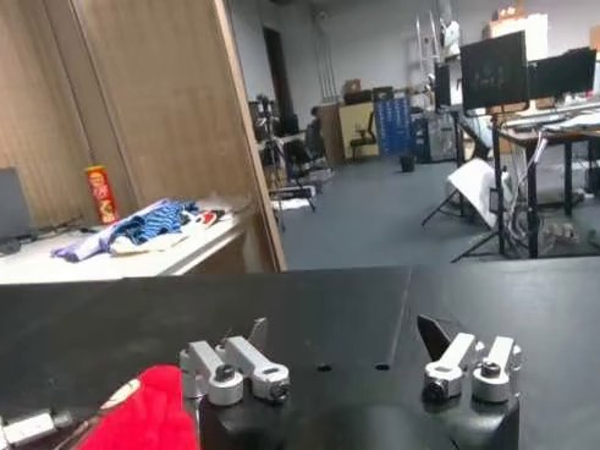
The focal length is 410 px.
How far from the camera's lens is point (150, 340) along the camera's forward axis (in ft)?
1.774

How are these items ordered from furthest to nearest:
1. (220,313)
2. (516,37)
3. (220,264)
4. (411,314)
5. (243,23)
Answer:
(243,23) > (516,37) > (220,264) > (220,313) > (411,314)

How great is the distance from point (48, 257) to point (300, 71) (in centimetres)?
643.9

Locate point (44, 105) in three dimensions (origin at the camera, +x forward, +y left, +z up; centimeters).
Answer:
(186.5, 112.7, 52.7)

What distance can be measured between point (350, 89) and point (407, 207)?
12.054 ft

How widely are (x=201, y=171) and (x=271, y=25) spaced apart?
19.912ft

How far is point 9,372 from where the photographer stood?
53.6 cm

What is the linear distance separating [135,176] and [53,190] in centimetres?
57.8

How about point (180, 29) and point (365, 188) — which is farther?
point (365, 188)

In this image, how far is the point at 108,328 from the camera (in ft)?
1.990

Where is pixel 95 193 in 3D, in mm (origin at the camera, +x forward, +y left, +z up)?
(1472, 716, 109)

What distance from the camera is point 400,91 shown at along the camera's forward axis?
21.936 feet

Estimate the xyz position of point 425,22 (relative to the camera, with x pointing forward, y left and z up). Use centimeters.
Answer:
(633.0, -200.8, 321.4)

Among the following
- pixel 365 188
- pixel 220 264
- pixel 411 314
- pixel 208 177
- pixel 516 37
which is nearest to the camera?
pixel 411 314

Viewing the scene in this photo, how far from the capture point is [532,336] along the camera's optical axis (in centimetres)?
38.1

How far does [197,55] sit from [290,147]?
486.6 cm

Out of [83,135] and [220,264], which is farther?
[83,135]

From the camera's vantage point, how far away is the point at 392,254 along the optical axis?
9.127 feet

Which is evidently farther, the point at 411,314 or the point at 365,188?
the point at 365,188

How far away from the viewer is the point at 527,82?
1779 millimetres

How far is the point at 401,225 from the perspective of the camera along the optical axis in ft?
11.084

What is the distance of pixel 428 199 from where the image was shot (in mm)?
3980

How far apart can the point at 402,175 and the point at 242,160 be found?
4.207 metres
